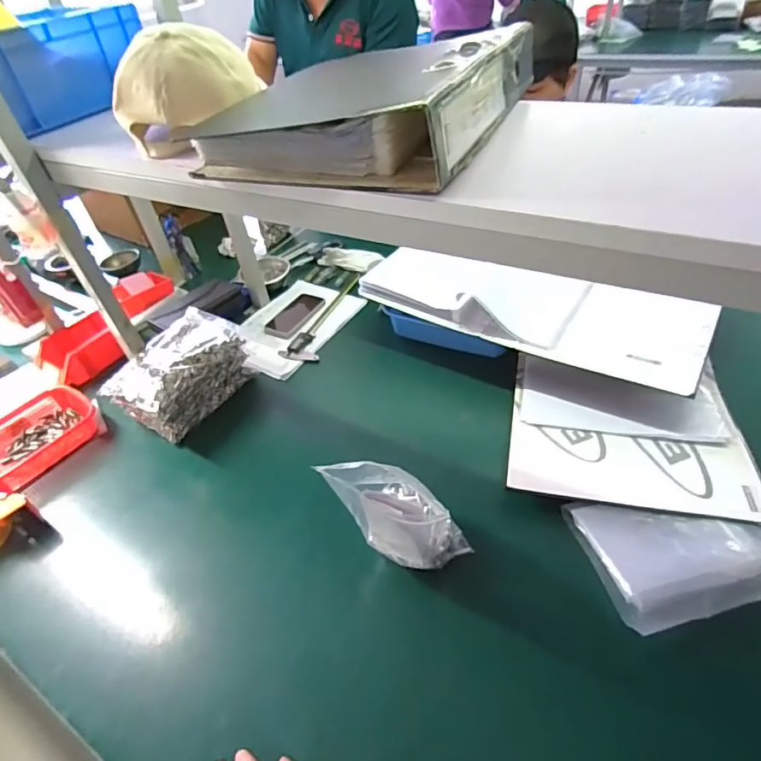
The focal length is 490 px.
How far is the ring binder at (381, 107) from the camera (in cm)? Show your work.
Opposite edges: (192, 145), (531, 82)
True size: about 38.4 cm
Size in the image = sqrt((531 - 192)^2 + (145 - 82)^2) = 345 px
Depth = focal length * true size / size in the image = 490 * 38.4 / 345 = 54.5 cm
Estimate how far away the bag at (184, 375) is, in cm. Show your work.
Opposite edges: (133, 419), (237, 326)
True size: about 27.1 cm
Size in the image = sqrt((237 - 133)^2 + (419 - 326)^2) = 140 px
Depth = focal length * true size / size in the image = 490 * 27.1 / 140 = 94.8 cm
